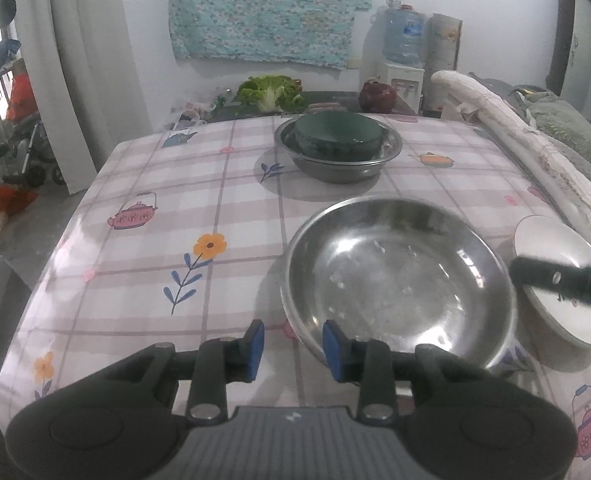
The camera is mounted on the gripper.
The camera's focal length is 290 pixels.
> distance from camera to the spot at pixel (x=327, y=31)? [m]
1.611 m, roughly.
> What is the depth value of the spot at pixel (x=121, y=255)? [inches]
It's about 11.3 in away.
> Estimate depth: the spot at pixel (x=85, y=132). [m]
Roughly 1.204 m from the viewpoint.
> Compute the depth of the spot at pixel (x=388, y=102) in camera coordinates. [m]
The camera is 0.632 m from the spot at pixel (x=388, y=102).
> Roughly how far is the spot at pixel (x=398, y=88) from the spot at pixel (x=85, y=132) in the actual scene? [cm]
Roughly 192.4 cm.
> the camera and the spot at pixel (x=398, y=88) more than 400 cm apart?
Nope
